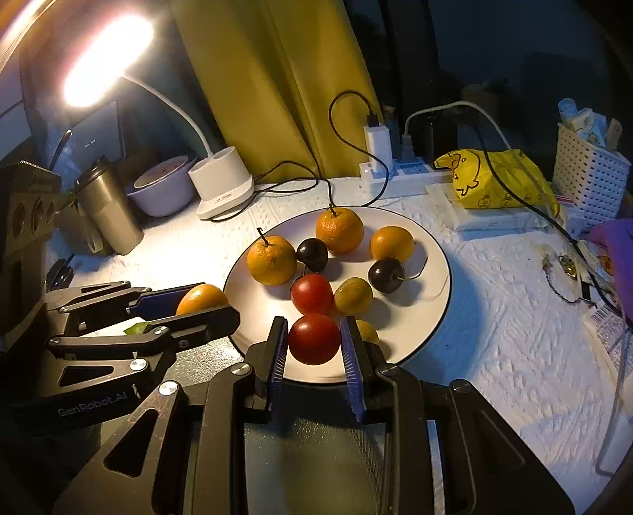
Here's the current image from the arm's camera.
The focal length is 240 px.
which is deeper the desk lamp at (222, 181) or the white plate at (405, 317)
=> the desk lamp
